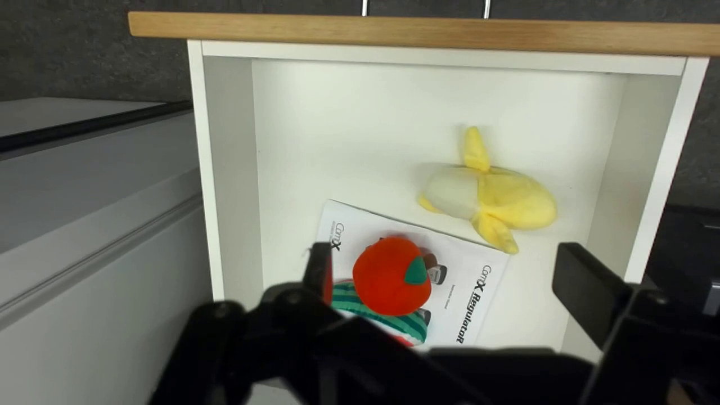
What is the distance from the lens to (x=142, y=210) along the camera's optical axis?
1.565 feet

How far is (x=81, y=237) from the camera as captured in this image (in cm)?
40.3

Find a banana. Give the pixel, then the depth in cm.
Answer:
(517, 199), 37.6 cm

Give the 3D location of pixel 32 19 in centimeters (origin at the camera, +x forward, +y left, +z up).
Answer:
(123.2, 97.8, 54.9)

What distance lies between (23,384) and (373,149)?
38.7 centimetres

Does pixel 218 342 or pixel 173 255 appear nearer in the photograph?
pixel 218 342

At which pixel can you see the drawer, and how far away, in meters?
(349, 129), 0.451 meters

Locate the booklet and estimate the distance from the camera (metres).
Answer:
(461, 270), 0.474 metres

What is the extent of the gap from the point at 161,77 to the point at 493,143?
1.14 meters

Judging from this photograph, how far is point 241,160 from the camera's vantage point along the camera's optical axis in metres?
0.45

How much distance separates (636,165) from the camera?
0.35m

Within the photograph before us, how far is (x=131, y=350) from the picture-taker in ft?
1.59

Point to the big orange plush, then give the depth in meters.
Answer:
(388, 275), 0.405 meters

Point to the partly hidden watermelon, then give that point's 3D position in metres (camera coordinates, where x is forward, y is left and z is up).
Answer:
(413, 326), at (0.460, -0.059, -0.137)

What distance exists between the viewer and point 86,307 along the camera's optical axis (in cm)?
41.4

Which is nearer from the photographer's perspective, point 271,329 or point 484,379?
point 484,379

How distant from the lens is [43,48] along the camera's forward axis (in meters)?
1.26

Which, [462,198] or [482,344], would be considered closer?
[462,198]

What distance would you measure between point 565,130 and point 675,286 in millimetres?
396

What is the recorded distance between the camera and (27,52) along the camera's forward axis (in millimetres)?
1273

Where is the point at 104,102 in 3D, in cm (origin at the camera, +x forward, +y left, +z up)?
(112.9, 70.1, 27.8)

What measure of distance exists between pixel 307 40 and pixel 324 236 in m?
0.25
